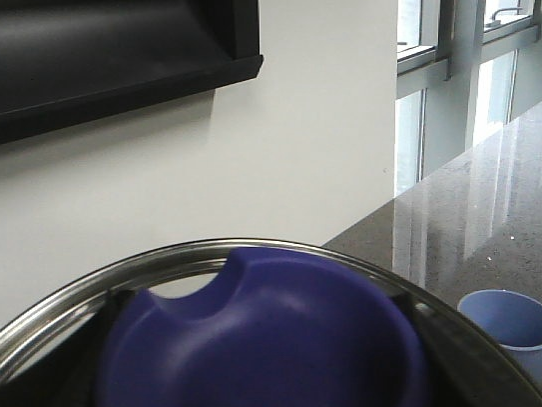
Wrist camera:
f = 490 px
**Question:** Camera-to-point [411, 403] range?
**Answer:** 9.3 centimeters

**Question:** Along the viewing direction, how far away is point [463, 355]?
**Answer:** 8.7 centimeters

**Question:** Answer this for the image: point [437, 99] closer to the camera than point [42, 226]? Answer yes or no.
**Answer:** No

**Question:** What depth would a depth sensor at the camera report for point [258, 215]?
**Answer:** 64.4 centimeters

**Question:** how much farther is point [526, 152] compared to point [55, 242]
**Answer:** 60.3 centimeters

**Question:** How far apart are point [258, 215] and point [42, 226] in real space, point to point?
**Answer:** 27.9 centimeters

